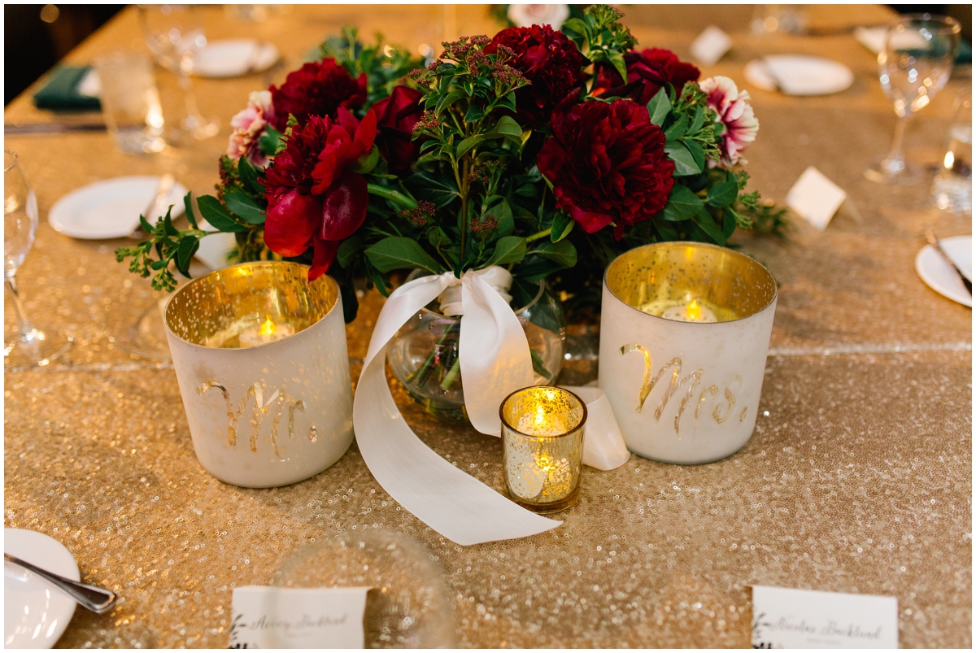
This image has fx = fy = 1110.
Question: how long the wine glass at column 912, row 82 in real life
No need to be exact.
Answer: From one end to the other, the wine glass at column 912, row 82 is roughly 181mm.

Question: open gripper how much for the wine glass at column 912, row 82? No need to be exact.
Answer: For the wine glass at column 912, row 82, the width is 64mm.

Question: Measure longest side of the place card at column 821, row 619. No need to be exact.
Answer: The span of the place card at column 821, row 619 along its longest direction is 87mm.

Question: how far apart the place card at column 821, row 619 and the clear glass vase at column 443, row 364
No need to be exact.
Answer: The segment joining the place card at column 821, row 619 and the clear glass vase at column 443, row 364 has a length of 298mm.

